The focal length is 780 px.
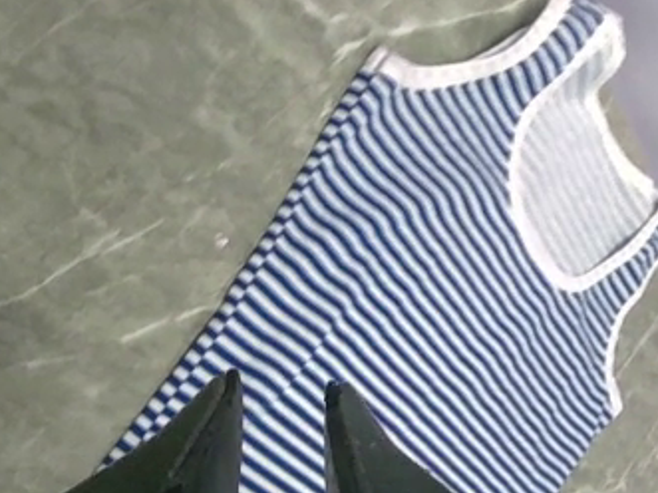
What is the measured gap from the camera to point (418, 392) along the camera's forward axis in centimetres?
49.5

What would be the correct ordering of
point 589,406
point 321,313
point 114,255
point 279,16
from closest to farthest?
1. point 114,255
2. point 279,16
3. point 321,313
4. point 589,406

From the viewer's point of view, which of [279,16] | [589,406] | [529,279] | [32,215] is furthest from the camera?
[589,406]

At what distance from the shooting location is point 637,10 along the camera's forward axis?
501mm

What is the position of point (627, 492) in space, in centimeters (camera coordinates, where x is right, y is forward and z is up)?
(28.7, 73.6, -23.7)

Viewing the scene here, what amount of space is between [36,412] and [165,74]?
15.6 centimetres

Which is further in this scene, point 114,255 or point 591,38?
point 591,38

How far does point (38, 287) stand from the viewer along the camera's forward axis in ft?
1.046

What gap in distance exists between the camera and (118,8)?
32.1 cm

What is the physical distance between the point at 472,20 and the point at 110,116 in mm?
233

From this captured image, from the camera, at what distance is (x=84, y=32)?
1.029ft

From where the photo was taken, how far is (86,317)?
1.099 feet

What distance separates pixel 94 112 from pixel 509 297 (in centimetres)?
32.5

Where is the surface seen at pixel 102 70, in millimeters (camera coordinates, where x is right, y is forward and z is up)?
(-93, 321, 71)

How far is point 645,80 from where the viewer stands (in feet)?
1.803

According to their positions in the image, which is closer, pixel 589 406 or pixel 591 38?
pixel 591 38

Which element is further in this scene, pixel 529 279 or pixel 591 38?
pixel 529 279

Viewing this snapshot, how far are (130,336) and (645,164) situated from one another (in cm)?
45.0

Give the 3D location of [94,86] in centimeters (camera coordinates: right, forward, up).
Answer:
(-9.6, 32.0, 6.5)

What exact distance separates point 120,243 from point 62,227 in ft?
0.090

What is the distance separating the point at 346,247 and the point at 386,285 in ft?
0.139

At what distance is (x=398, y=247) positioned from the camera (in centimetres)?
45.6

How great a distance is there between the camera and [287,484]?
428 millimetres
